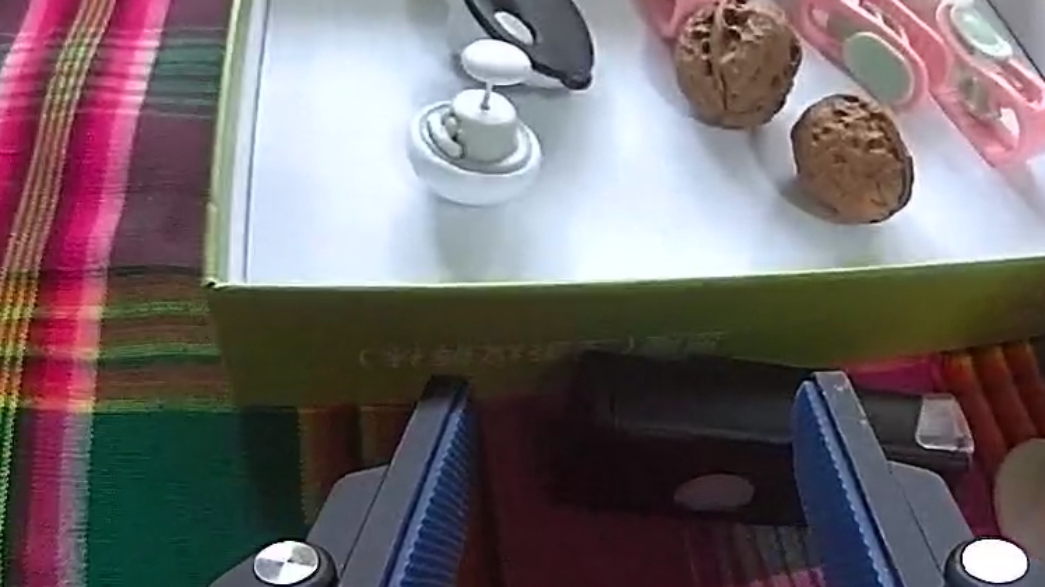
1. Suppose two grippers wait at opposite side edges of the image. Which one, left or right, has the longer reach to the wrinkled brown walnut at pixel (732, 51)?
Left
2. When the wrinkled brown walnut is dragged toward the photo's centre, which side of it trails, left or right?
Right
